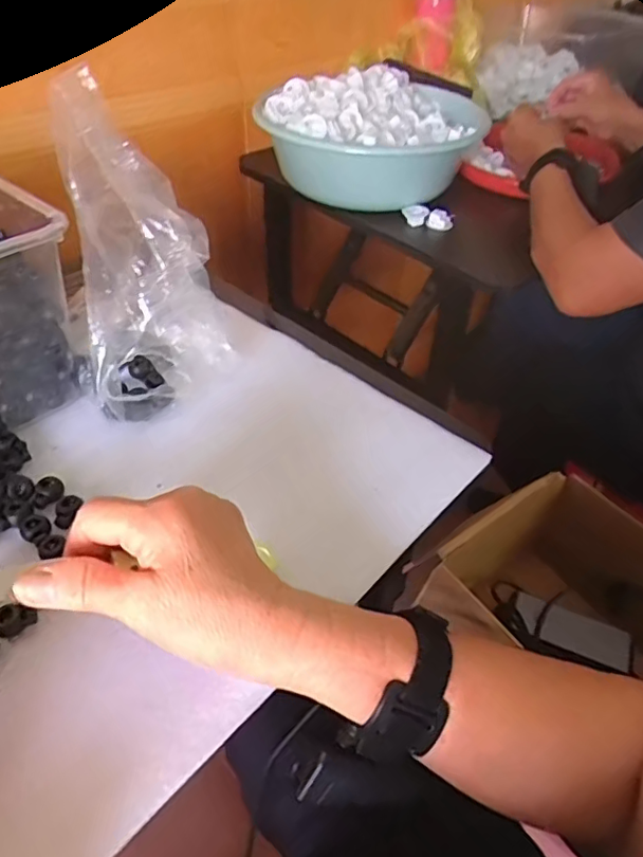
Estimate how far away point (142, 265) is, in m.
0.379
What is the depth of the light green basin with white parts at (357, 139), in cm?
76.7
